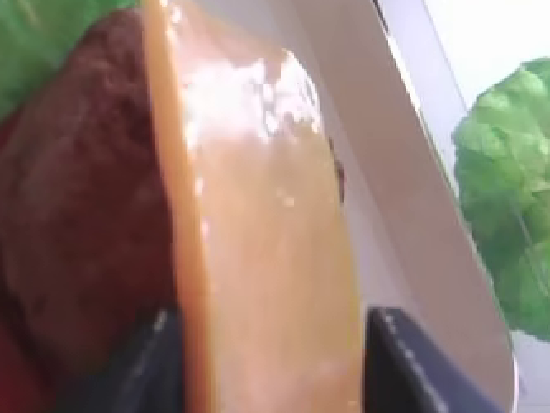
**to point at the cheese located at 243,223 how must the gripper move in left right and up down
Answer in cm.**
left: 0.5 and up: 1.8

